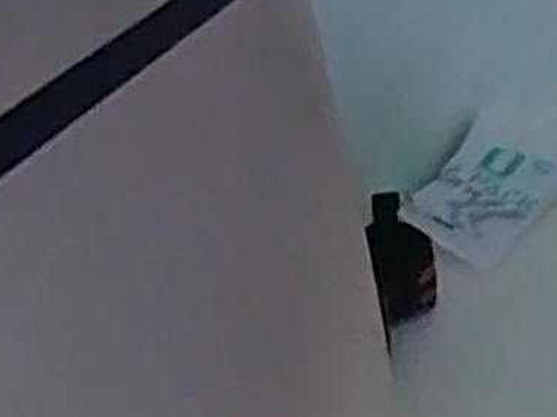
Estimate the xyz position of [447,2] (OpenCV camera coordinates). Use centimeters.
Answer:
(20.7, -25.2, 122.9)

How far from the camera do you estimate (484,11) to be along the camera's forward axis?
4.364 ft

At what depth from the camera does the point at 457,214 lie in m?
0.740

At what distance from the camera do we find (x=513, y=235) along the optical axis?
0.747m

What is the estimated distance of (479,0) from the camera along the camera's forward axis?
4.246ft

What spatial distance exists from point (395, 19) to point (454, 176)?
15.42 inches

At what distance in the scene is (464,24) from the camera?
1.283 metres

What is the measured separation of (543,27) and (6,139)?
52.74 inches

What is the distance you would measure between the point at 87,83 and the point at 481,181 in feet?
1.820

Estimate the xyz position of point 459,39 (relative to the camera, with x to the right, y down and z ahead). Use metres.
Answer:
(0.233, -0.218, 1.292)

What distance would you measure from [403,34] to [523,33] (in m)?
0.353

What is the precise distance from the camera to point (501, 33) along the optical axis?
140.5 centimetres

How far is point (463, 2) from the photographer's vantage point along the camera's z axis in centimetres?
126.0

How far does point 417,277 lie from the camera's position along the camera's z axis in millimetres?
644

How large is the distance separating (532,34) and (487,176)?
0.746 m

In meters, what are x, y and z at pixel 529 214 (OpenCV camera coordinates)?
(0.194, 0.005, 0.762)

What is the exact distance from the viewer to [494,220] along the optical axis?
29.49 inches
